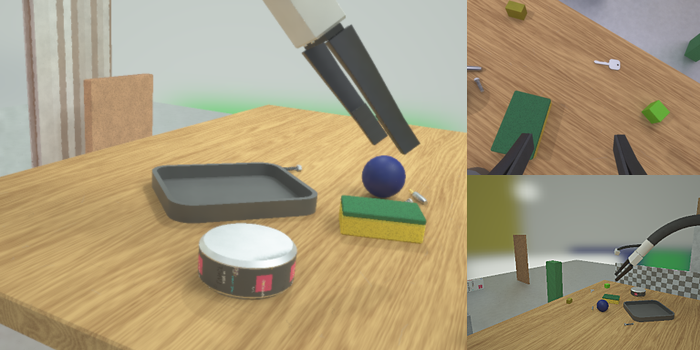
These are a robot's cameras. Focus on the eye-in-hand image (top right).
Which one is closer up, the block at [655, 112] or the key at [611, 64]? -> the block
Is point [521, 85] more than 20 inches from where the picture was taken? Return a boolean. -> false
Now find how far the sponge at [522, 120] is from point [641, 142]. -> 7.7 inches
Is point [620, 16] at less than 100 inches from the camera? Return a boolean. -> true
